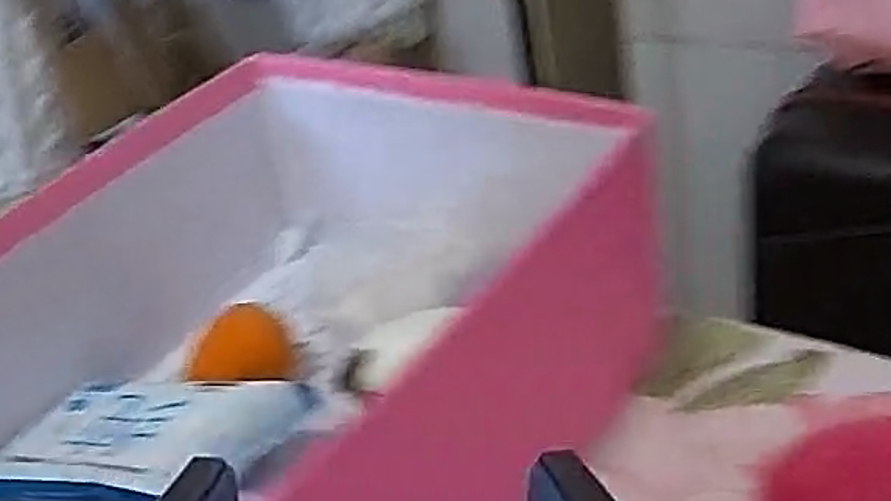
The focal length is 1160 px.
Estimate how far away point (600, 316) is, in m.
0.416
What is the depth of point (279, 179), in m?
0.564
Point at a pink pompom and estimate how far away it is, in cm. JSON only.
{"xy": [851, 476], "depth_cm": 34.3}
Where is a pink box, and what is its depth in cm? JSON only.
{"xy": [439, 383], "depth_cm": 33.0}
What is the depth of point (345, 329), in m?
0.453
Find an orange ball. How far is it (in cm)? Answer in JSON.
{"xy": [244, 344], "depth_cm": 47.2}
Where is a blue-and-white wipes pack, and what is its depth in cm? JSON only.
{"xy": [143, 430], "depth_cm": 42.8}
